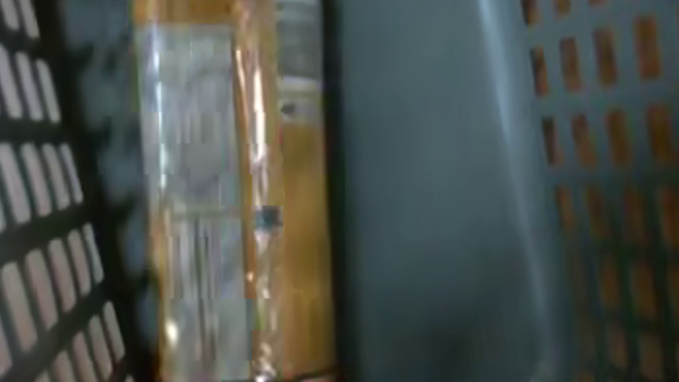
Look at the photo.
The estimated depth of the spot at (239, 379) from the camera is 0.292 meters.
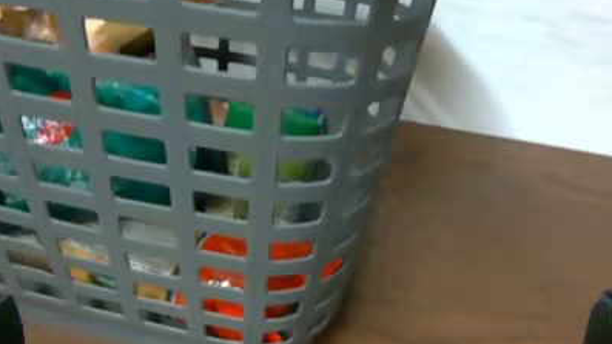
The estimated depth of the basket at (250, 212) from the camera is 0.212 meters.
